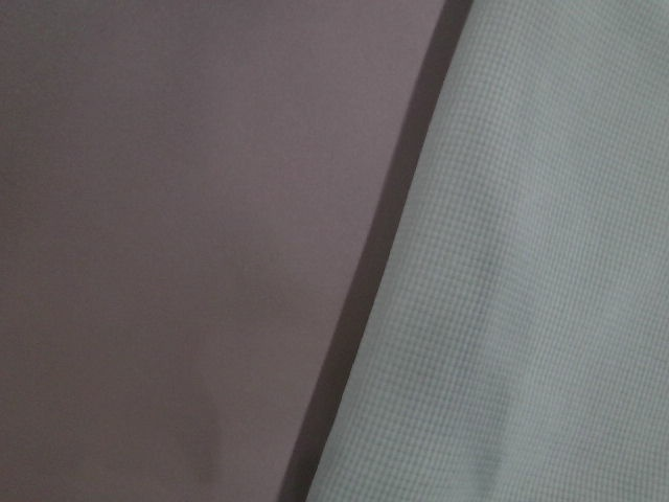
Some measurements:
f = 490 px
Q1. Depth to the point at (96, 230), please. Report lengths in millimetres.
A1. 164

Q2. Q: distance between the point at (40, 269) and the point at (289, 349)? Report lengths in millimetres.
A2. 87

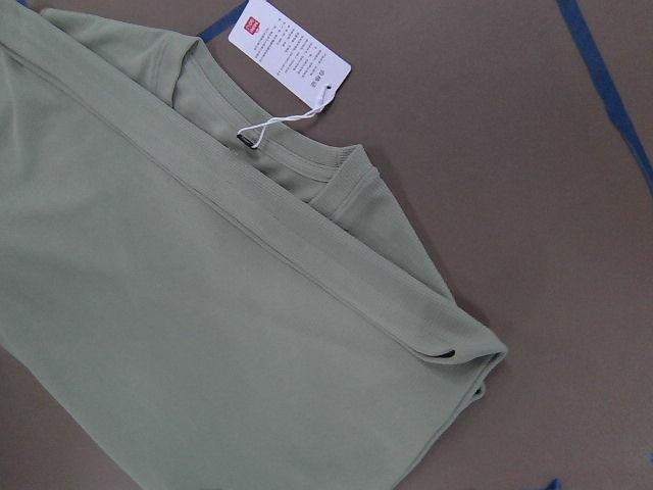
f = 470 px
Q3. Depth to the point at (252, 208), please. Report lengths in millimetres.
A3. 367

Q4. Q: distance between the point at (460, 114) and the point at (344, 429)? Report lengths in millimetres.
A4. 244

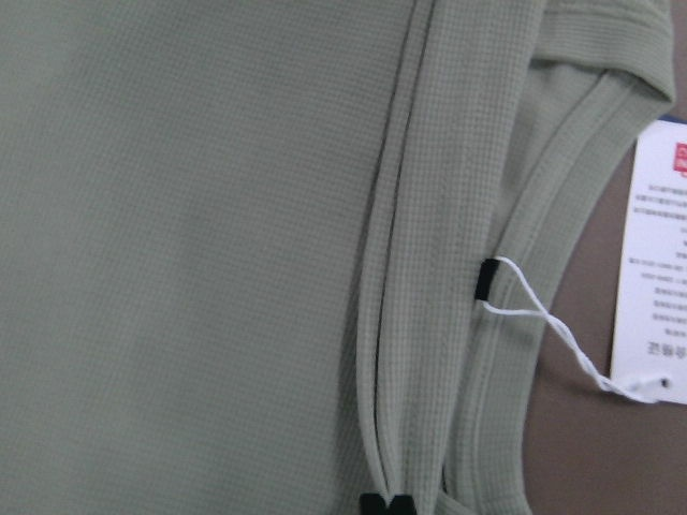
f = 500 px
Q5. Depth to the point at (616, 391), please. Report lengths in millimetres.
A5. 171

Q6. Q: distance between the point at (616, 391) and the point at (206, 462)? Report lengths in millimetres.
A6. 141

